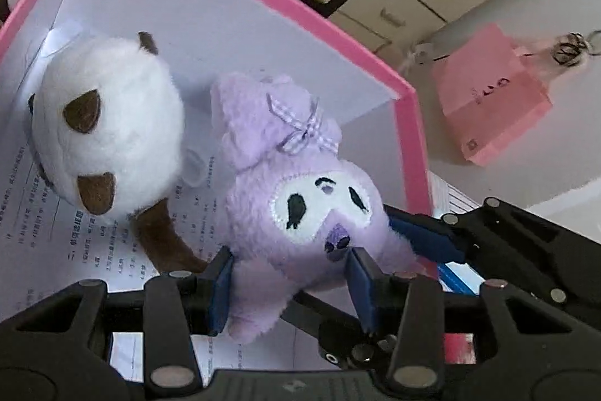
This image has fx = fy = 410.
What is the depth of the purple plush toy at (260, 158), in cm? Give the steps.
Actual size ≈ 9.2 cm
Endpoints: (222, 76), (318, 285)
Apparent size = sqrt((318 - 222)^2 + (285 - 76)^2) = 230 px
Depth = focal length * actual size / apparent size = 410 * 9.2 / 230 = 16.4 cm
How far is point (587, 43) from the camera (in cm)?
81.4
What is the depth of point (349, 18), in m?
1.207
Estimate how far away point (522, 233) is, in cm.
16.8
